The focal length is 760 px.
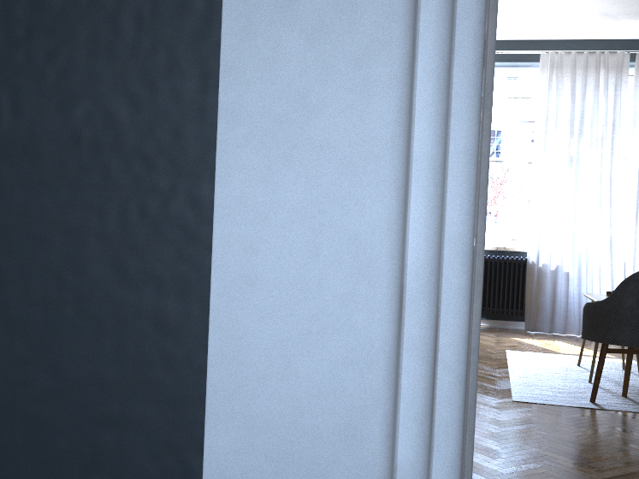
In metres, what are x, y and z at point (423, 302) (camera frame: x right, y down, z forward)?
(0.04, 0.03, 0.31)

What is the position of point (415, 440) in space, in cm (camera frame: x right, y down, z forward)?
(4, 8, 31)

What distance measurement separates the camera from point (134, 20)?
353mm

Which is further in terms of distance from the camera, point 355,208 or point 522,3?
point 522,3

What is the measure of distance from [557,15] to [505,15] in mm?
471

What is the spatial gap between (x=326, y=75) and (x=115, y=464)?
8.0 inches

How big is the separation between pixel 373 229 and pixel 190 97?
11 centimetres

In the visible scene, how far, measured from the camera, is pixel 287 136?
0.31 metres

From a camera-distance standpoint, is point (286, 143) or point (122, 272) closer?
point (286, 143)

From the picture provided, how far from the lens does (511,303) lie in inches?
299

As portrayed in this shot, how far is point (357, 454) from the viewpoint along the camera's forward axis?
0.30 m

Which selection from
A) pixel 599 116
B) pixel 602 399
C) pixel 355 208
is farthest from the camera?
pixel 599 116

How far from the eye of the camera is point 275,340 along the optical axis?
0.31 m

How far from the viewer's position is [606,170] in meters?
7.33

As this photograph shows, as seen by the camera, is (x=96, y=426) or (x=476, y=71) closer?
(x=476, y=71)

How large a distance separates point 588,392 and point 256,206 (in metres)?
4.68

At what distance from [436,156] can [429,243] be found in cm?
4

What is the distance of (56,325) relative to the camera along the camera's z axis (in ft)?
1.19

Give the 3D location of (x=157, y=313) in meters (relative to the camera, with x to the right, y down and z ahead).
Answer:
(-0.07, 0.03, 0.35)

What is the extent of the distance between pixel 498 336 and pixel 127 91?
7.01 meters

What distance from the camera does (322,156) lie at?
302 mm

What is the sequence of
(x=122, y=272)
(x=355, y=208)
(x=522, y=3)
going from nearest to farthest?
1. (x=355, y=208)
2. (x=122, y=272)
3. (x=522, y=3)

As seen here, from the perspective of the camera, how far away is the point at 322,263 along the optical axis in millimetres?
303
